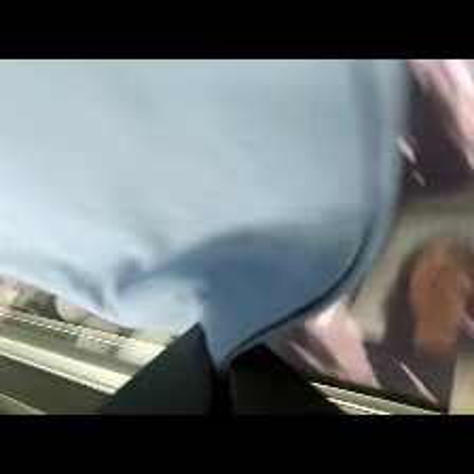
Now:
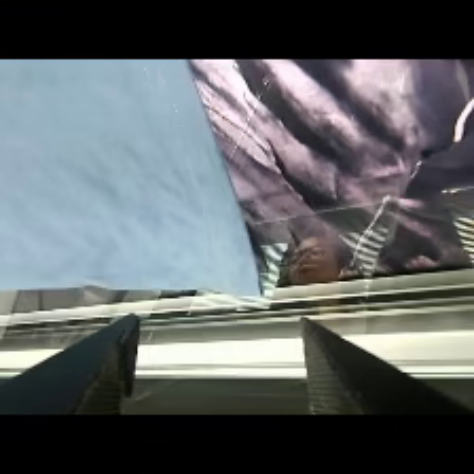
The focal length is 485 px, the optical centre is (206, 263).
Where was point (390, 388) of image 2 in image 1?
on the gripper
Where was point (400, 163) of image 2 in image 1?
out of view
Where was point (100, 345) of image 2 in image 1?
on the gripper
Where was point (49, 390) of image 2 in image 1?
on the gripper
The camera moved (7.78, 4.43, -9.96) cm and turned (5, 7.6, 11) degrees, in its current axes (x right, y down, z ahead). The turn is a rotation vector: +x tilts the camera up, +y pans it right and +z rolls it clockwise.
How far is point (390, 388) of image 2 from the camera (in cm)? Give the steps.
Same point in image 1: it moves with the camera, so can't triangulate
Depth by eye ≈ 11.1 cm
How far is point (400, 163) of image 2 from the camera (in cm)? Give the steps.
Same point in image 1: out of view, so can't triangulate
Depth by eye ≈ 21.8 cm
